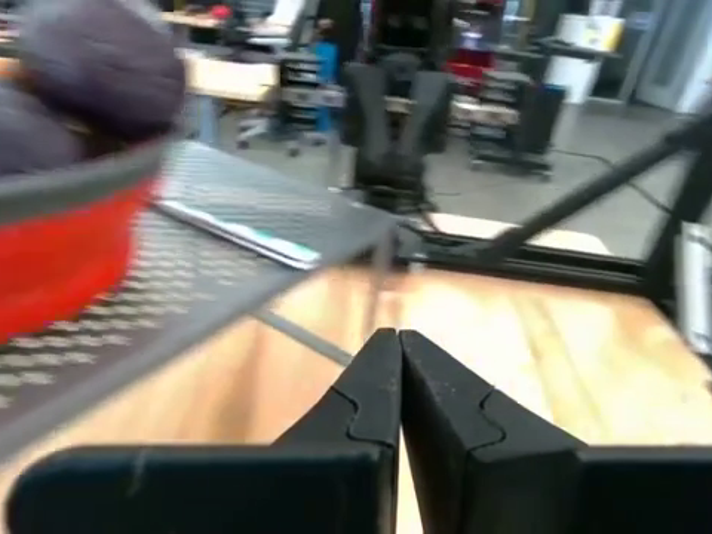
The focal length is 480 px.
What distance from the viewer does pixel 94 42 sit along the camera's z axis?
0.556 feet

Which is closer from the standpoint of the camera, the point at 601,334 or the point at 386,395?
the point at 386,395

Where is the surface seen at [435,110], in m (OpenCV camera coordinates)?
(0.054, -0.106, 0.326)

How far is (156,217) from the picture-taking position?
31.2cm

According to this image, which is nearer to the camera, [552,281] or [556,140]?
[552,281]

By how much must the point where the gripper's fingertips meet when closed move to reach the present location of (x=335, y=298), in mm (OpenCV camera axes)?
(-32, 15, 420)

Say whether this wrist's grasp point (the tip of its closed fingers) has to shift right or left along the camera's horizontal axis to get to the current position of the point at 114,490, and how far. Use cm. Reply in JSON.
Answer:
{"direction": "left", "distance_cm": 2.8}

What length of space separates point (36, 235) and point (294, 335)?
323 mm

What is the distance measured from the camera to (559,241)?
729mm

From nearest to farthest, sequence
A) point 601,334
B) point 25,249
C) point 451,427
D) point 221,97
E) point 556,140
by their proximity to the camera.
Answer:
point 451,427 → point 25,249 → point 601,334 → point 221,97 → point 556,140

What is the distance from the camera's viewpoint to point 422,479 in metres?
0.082

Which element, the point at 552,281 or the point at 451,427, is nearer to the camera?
the point at 451,427

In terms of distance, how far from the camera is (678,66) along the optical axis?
437.1 cm

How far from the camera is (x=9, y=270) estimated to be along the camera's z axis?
0.159 metres

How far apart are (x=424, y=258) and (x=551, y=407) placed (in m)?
0.241

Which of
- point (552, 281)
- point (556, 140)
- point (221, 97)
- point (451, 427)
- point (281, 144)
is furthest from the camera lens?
point (556, 140)

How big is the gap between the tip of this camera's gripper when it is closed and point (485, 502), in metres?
0.056

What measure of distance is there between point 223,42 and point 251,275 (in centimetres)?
410.6

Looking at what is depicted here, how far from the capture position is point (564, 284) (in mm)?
619

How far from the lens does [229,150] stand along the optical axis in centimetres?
329.0

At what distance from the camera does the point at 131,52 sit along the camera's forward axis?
17.4 centimetres

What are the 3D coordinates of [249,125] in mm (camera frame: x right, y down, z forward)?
(-802, -1071, 3640)

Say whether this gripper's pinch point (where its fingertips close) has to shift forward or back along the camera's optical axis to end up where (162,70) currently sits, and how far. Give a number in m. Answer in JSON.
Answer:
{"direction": "forward", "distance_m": 0.072}

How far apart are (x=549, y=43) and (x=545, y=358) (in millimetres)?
3817

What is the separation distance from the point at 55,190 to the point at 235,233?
16.1 cm

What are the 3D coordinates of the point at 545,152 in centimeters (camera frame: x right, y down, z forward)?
(152.1, -92.3, 386.2)

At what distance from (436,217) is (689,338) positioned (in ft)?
1.219
